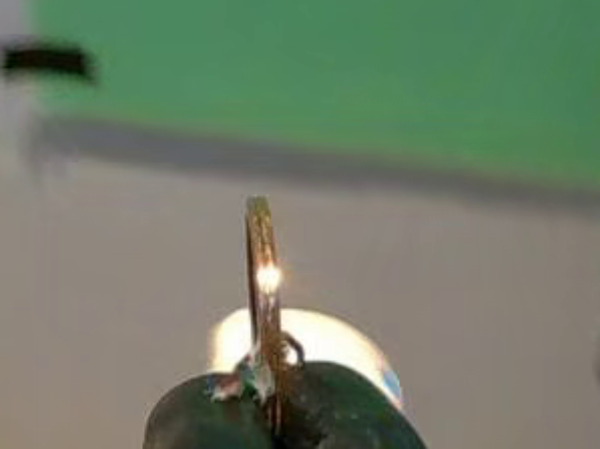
Prompt: Which is closer: the point at (225, 15), the point at (556, 219)?
Response: point at (225, 15)

Prompt: how far away is the point at (87, 233) from the camera in this shot
Report lengths in cm. Digits only.
Response: 44.1

Prompt: At what distance from the camera does the point at (75, 219) appear in cm? Digits only.
Response: 43.5

Prompt: Depth to the point at (163, 145), please. Report lengths in cm. Digits only.
Response: 39.7

Prompt: Where along the depth axis is the point at (43, 95), counting from the camera in cm? Digits only.
Response: 38.3

Prompt: Are the camera and the point at (33, 53) separated by more than 10 cm?
Response: yes

